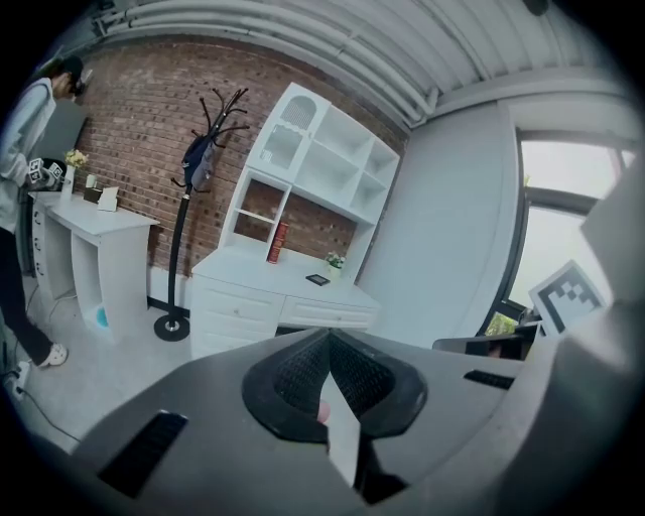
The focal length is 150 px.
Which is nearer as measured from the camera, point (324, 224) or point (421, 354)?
point (421, 354)

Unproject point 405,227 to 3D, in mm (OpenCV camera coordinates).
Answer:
(735, -271, 1263)

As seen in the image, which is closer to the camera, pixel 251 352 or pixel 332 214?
pixel 251 352

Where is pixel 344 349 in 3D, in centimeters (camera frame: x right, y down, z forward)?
(1.3, 5.9, 8.8)

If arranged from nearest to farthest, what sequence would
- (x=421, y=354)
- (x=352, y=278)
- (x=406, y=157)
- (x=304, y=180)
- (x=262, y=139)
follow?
1. (x=421, y=354)
2. (x=262, y=139)
3. (x=304, y=180)
4. (x=352, y=278)
5. (x=406, y=157)

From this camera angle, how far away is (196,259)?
39.47 inches

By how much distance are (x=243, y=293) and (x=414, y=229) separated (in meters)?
1.313

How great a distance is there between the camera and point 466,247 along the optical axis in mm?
779

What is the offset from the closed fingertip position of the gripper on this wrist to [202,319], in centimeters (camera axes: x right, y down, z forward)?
(-53.0, 21.6, 40.9)

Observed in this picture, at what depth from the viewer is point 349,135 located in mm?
1010

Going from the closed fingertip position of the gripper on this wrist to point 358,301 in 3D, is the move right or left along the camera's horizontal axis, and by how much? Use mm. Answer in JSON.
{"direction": "right", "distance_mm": 190}

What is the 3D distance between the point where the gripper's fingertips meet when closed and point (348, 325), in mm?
799

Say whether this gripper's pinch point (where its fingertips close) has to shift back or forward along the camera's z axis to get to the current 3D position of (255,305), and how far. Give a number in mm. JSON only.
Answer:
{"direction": "forward", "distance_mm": 483}

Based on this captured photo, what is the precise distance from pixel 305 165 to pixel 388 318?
55.28 inches

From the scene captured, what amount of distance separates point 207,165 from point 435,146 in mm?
1890

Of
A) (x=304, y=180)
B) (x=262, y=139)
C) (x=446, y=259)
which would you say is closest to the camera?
(x=262, y=139)

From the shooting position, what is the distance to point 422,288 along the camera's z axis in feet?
3.245

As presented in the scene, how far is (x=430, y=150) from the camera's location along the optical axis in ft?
3.697

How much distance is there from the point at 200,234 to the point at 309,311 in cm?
102.6

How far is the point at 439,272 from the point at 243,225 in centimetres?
147.5

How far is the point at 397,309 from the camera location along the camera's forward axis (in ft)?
3.672

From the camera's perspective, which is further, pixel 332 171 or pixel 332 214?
pixel 332 214

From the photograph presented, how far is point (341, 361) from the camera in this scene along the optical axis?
91 millimetres

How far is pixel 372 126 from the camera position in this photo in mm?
1229

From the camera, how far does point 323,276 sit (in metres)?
1.078

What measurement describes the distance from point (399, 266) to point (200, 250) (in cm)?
164.1

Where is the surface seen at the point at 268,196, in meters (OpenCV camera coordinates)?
(-0.429, -0.473, 1.085)
